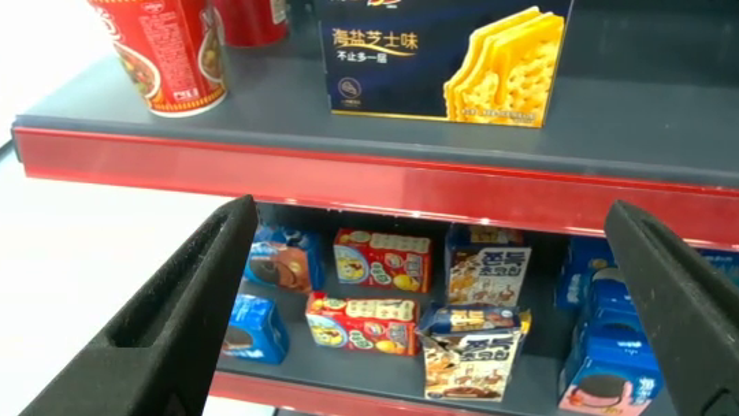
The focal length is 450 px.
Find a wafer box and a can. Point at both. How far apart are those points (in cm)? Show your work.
Wafer box: pixel (442, 52), depth ≈ 31.0 cm
Can: pixel (156, 18), depth ≈ 32.5 cm
Gap across the image ≈ 21.2 cm
Depth gap = 32.5 - 31.0 = 1.5 cm
Straight-line distance = sqrt(gap across the image^2 + depth gap^2) = sqrt(21.2^2 + 1.5^2) = 21.3 cm
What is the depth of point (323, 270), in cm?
76.8
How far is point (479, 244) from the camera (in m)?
0.62
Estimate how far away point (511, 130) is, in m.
0.33
